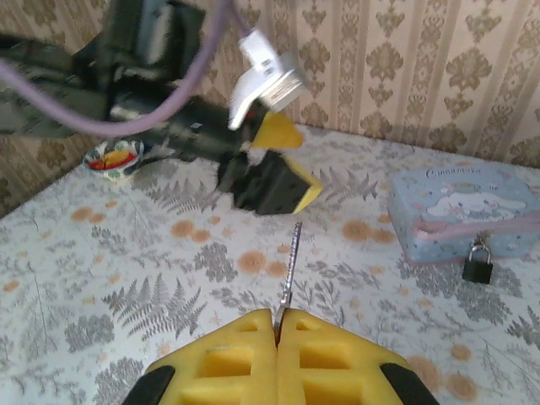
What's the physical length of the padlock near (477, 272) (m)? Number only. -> 0.050
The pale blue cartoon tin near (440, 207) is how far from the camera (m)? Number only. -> 0.446
